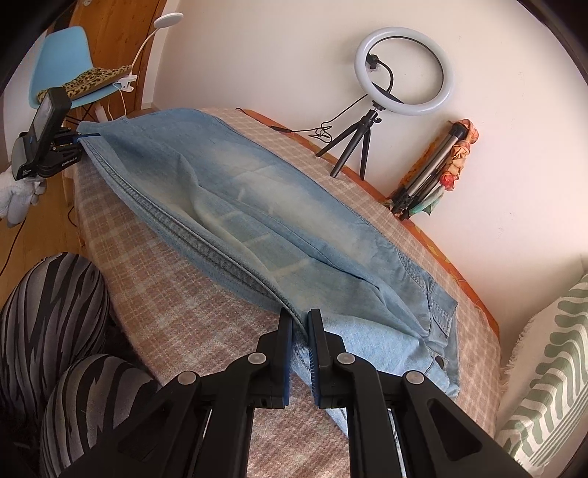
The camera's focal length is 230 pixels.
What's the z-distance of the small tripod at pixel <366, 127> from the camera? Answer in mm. Somewhere near 483 mm.
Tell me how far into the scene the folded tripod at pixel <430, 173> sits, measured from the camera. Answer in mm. About 448 mm from the camera.
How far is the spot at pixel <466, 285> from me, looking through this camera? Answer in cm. I'd say 52.5 cm.
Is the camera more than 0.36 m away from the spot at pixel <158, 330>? No.
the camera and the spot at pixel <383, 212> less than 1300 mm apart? Yes.
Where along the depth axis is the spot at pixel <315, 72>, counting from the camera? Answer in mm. Its depth is about 538 mm.
